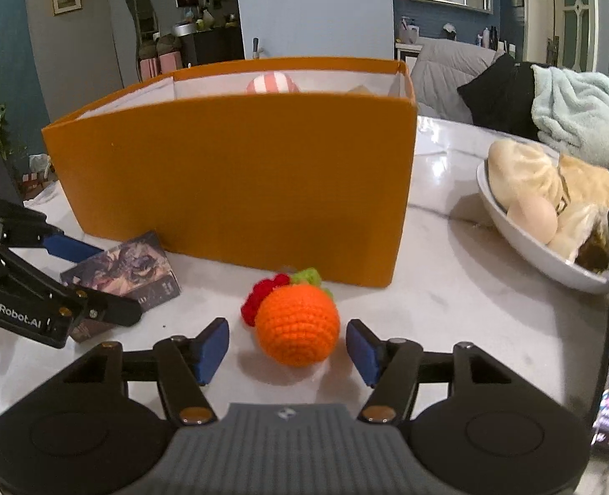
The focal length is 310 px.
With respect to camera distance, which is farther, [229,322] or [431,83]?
[431,83]

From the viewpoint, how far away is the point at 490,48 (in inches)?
60.49

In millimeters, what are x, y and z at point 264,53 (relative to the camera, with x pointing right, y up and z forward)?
(-230, 1175, 1621)

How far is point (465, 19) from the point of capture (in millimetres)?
1516

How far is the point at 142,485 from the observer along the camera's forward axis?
33mm

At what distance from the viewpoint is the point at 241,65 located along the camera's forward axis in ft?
1.044

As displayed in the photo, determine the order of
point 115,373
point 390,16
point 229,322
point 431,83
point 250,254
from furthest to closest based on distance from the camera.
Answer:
point 390,16
point 431,83
point 250,254
point 229,322
point 115,373

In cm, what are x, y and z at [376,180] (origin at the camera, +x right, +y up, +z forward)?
(3.5, 3.3, 14.7)

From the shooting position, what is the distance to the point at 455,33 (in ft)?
5.179

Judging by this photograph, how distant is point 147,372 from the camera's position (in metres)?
0.083

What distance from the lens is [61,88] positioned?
1.461 metres

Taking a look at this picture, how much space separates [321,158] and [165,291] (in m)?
0.127

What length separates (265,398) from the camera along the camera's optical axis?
0.142m

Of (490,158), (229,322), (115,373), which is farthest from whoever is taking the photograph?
(490,158)

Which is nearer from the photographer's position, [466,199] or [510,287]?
[510,287]

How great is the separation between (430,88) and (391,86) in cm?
60.6

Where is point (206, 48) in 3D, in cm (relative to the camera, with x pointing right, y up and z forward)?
(-91.5, 192.8, 245.9)

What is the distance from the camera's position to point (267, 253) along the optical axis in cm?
20.0

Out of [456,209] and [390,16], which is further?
[390,16]

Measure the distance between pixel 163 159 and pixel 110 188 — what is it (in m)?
0.069

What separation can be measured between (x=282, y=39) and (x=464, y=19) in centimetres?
129.8

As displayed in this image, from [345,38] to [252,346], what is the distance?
1.813m

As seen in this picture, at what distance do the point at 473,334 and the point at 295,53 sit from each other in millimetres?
1868
